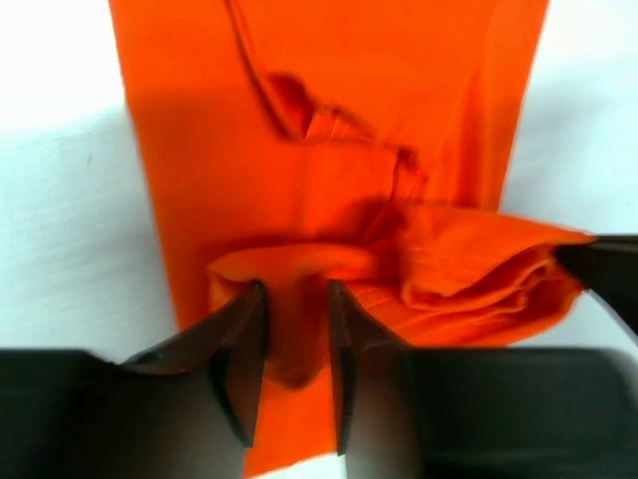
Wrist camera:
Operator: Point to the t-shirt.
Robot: (329, 89)
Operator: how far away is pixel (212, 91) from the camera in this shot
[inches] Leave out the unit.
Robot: 6.3
